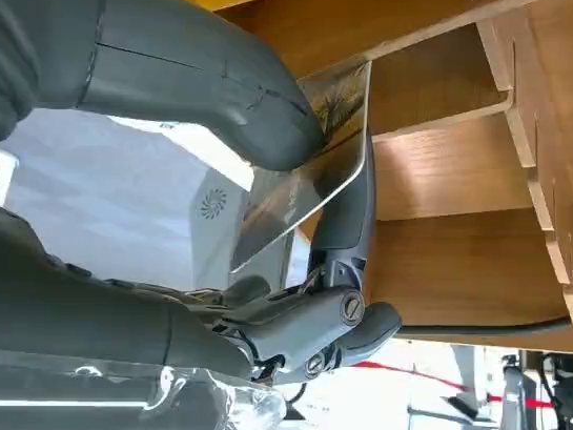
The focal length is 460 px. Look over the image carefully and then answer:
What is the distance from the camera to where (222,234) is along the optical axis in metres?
1.20

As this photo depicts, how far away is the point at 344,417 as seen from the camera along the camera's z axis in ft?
17.06

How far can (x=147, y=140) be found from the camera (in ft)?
7.02

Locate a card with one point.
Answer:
(301,187)

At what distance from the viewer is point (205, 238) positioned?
1.23 metres

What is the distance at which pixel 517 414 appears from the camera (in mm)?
1585
